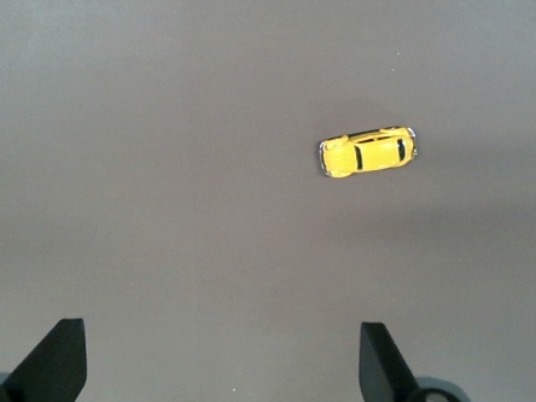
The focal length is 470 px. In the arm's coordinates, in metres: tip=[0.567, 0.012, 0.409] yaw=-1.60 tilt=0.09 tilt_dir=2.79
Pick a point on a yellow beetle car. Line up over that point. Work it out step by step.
Yellow beetle car: at (377, 149)
Where the gripper would land: (255, 142)
Offset right in the picture ≈ 0.140 m
Offset up in the picture ≈ -0.001 m
Picture right, in the arm's axes = (cos(yaw), sin(yaw)) = (cos(-1.60), sin(-1.60)) = (-0.029, -1.000)
Picture up, in the arm's axes = (-sin(yaw), cos(yaw)) = (1.000, -0.029)
Move = offset right × picture right + offset up × picture up = 0.140 × (-0.029, -1.000) + (-0.001) × (1.000, -0.029) = (-0.005, -0.140) m
Target = tip + move = (0.567, 0.012) + (-0.005, -0.140) = (0.562, -0.128) m
Distance to move = √((-0.005)² + (-0.140)²) = 0.140 m
Lined up to begin with (within 0.02 m)? 0.140 ≥ 0.02, so no
